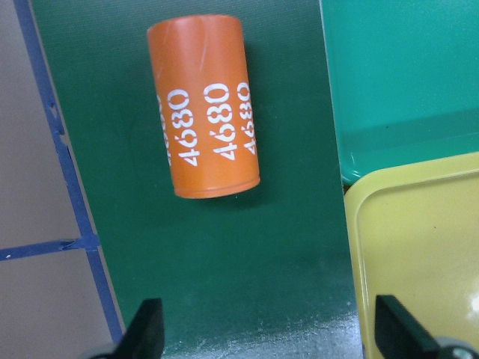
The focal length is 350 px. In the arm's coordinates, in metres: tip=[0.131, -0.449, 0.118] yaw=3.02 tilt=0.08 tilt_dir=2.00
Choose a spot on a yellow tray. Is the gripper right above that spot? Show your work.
Yellow tray: at (413, 213)
Where the gripper would land: (256, 257)
Offset right in the picture ≈ 0.133 m
Offset up in the picture ≈ 0.005 m
Picture right, in the arm's axes = (cos(yaw), sin(yaw)) = (cos(3.02), sin(3.02)) = (-0.993, 0.121)
Picture up, in the arm's axes = (-sin(yaw), cos(yaw)) = (-0.121, -0.993)
Move = offset right × picture right + offset up × picture up = 0.133 × (-0.993, 0.121) + 0.005 × (-0.121, -0.993) = (-0.133, 0.011) m
New position = tip + move = (0.131, -0.449) + (-0.133, 0.011) = (-0.002, -0.438) m
Distance to move = √((-0.133)² + 0.011²) = 0.133 m
Lined up (within 0.02 m)? 0.133 ≥ 0.02, so no
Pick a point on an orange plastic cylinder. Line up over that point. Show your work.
Orange plastic cylinder: at (197, 51)
Where the gripper would land: (256, 257)
Offset right in the picture ≈ -0.028 m
Offset up in the picture ≈ 0.112 m
Picture right, in the arm's axes = (cos(yaw), sin(yaw)) = (cos(3.02), sin(3.02)) = (-0.993, 0.121)
Picture up, in the arm's axes = (-sin(yaw), cos(yaw)) = (-0.121, -0.993)
Move = offset right × picture right + offset up × picture up = -0.028 × (-0.993, 0.121) + 0.112 × (-0.121, -0.993) = (0.014, -0.115) m
New position = tip + move = (0.131, -0.449) + (0.014, -0.115) = (0.145, -0.564) m
Distance to move = √(0.014² + (-0.115)²) = 0.116 m
Lined up before moving (within 0.02 m)? 0.116 ≥ 0.02, so no
